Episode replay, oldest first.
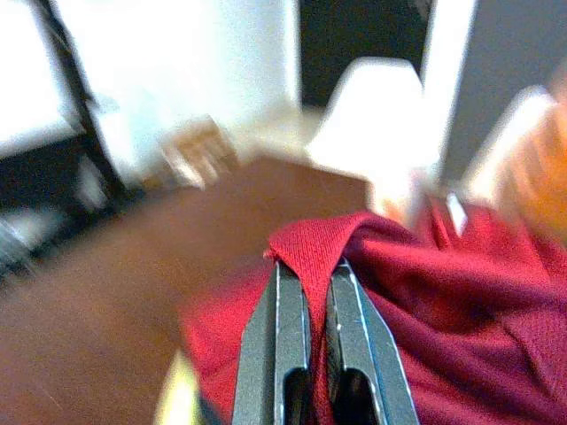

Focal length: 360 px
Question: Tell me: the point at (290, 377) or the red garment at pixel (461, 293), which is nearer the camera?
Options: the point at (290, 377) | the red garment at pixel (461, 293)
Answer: the point at (290, 377)

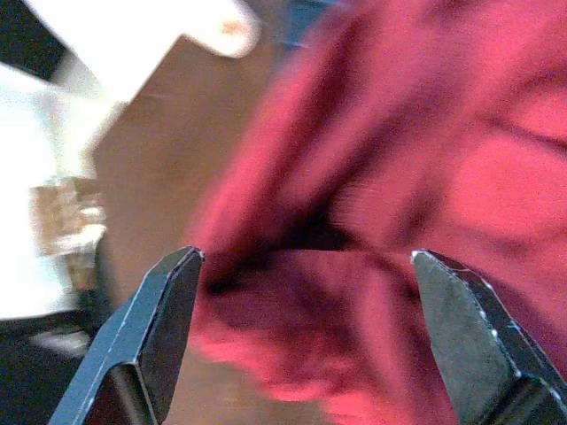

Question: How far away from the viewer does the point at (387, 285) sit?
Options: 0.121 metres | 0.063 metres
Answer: 0.121 metres

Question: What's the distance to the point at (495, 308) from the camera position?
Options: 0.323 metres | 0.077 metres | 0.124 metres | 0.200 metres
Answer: 0.077 metres

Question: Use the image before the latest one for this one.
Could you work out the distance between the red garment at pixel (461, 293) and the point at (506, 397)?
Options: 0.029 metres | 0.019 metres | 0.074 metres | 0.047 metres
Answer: 0.029 metres

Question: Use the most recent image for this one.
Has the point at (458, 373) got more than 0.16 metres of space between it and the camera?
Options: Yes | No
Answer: No

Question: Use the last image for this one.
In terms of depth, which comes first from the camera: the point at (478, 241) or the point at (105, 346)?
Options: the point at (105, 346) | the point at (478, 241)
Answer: the point at (105, 346)

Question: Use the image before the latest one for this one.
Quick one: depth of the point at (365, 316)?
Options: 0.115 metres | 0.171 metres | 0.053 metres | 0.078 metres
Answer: 0.078 metres

